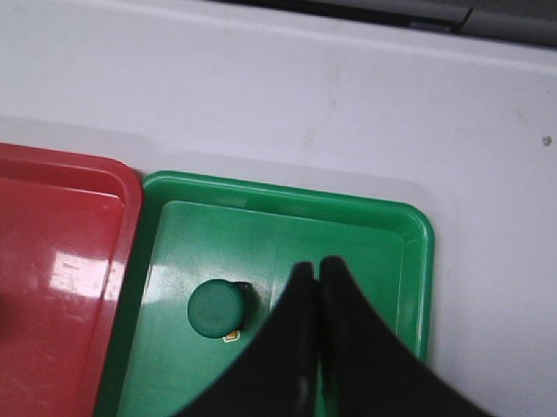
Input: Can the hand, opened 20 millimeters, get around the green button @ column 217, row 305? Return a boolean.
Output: False
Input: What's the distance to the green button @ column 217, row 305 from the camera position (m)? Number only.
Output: 0.333
